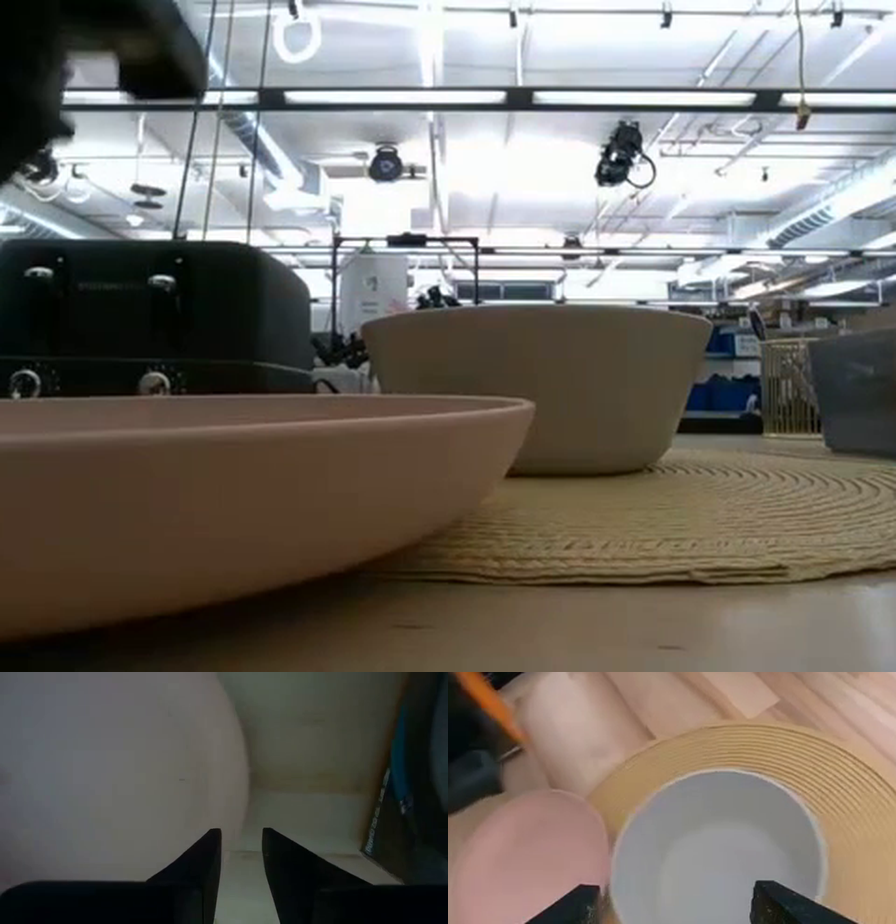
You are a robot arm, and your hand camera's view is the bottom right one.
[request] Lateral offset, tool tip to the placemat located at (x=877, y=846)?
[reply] 19.0 cm to the right
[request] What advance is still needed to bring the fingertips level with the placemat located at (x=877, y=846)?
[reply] 22.8 cm
